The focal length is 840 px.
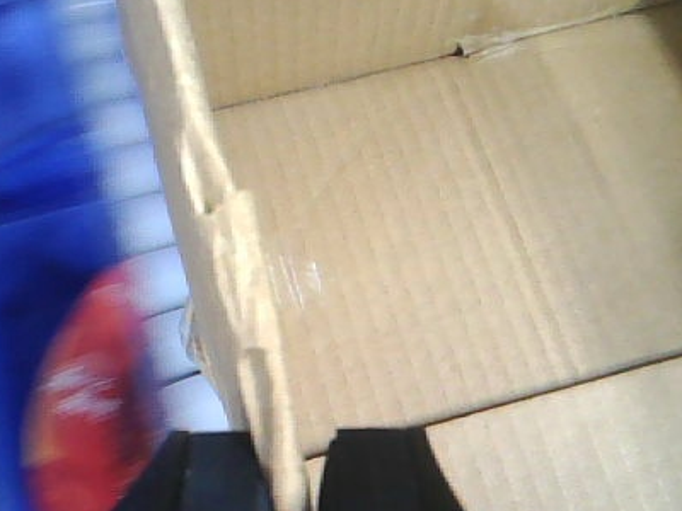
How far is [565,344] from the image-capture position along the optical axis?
1.016 ft

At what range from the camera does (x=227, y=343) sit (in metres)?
0.106

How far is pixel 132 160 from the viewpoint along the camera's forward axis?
0.444 m

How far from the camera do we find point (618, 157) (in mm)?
345

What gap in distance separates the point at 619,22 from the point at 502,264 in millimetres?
128

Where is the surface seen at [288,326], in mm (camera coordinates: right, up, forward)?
(-19, -26, 304)

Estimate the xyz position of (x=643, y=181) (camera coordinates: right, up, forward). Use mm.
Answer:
(118, 29, 341)

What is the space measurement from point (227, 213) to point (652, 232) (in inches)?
10.39

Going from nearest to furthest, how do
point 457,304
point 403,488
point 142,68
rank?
point 403,488 < point 142,68 < point 457,304

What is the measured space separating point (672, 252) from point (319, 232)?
13.4cm

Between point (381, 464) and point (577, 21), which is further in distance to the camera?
point (577, 21)

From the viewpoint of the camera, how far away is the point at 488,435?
11.46 inches

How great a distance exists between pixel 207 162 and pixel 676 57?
0.312 m

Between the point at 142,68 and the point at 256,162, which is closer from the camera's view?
the point at 142,68

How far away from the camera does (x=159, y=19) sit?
11.2 cm

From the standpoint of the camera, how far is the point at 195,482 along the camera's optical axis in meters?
0.096

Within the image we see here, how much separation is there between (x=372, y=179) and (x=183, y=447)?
0.235 metres

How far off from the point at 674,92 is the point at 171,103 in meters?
0.298

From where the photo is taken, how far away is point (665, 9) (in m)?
0.374

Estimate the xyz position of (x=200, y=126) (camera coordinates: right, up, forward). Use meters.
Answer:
(-0.018, 0.016, 0.106)

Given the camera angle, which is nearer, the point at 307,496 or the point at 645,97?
the point at 307,496

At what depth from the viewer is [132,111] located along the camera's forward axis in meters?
0.472

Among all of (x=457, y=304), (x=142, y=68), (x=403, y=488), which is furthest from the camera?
(x=457, y=304)
